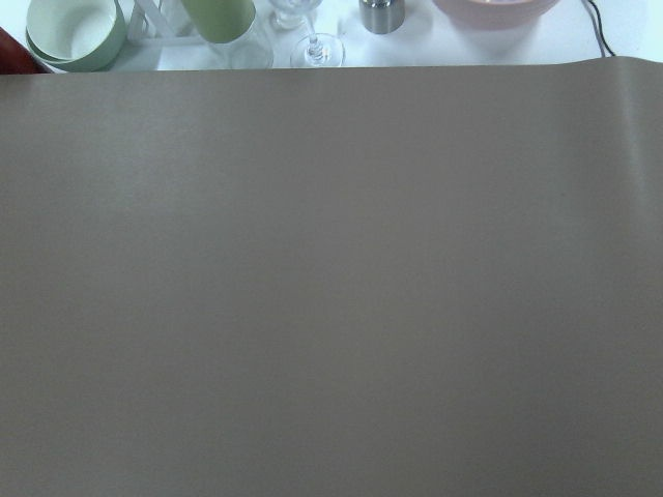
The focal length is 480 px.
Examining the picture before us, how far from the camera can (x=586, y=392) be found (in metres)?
0.385

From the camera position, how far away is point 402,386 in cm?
40.6

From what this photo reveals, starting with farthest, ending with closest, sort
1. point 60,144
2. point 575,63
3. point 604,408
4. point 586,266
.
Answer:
point 60,144 → point 575,63 → point 586,266 → point 604,408

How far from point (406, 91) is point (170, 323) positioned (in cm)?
31.7

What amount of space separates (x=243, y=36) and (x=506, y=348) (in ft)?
1.481

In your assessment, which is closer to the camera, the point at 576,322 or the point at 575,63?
the point at 576,322

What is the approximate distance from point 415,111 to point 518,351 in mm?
240

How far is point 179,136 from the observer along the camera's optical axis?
49.7 centimetres

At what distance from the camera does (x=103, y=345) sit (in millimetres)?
451

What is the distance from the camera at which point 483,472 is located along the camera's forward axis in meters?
0.382

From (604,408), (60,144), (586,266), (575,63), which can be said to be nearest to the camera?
(604,408)

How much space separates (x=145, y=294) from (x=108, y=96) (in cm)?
22.8

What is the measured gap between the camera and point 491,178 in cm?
44.0

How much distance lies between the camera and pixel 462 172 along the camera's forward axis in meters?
0.445

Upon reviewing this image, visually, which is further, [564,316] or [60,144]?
[60,144]

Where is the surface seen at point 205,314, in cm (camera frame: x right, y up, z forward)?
(-11.7, -5.8, 44.5)

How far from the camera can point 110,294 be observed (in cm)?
46.3

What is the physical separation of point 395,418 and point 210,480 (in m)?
0.165

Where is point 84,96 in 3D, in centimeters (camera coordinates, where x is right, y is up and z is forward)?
(-27.1, 16.9, 52.6)

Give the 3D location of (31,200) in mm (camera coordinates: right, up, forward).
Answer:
(-314, 53, 502)

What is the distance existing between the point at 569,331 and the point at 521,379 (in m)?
0.056

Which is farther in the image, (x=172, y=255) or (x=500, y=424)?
(x=172, y=255)

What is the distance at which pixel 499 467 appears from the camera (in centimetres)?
38.1
